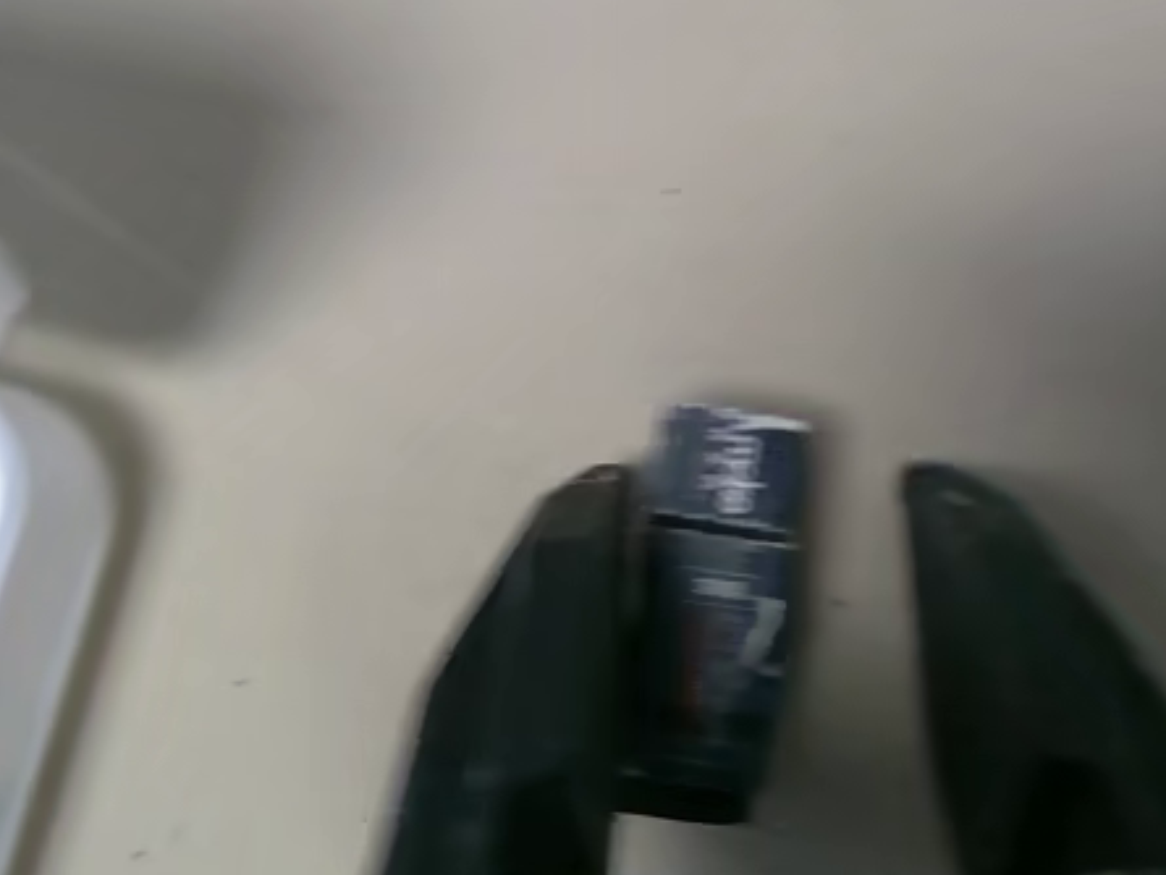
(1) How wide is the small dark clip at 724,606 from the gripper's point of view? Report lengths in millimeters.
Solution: Roughly 17 mm
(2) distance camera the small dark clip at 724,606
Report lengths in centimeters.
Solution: Roughly 11.0 cm
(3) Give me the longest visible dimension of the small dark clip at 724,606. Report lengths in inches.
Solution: Roughly 1.8 in
